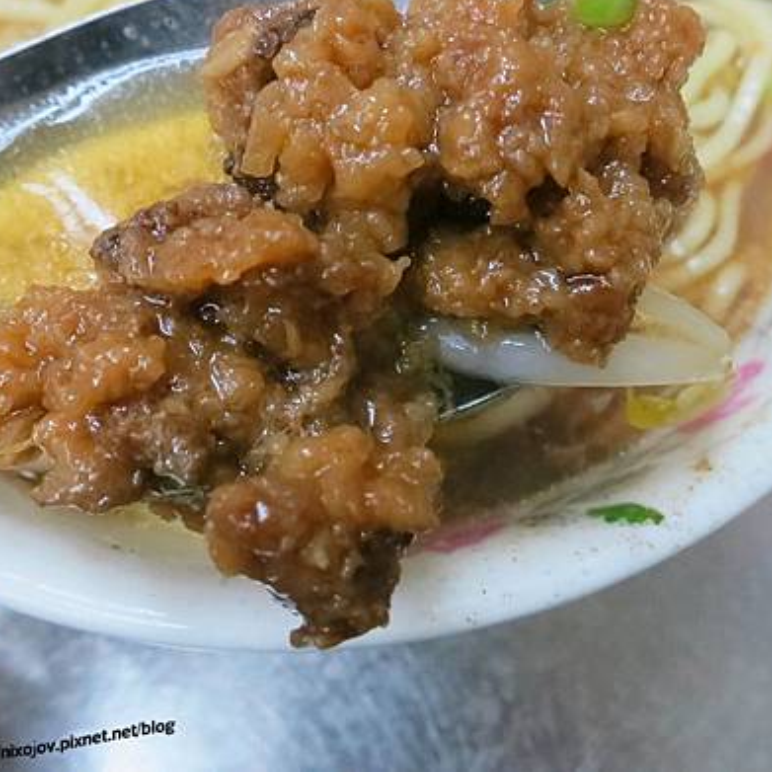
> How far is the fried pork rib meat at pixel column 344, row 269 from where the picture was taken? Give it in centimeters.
Roughly 14.2 centimeters.
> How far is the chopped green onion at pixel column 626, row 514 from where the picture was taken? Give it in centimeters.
Roughly 15.8 centimeters.
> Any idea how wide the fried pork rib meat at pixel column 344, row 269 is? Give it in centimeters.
My estimate is 4.3 centimeters.
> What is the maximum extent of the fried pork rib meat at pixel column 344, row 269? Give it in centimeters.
Looks like 7.0 centimeters.
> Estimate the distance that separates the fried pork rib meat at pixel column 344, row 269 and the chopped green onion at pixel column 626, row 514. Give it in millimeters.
They're about 40 millimeters apart.
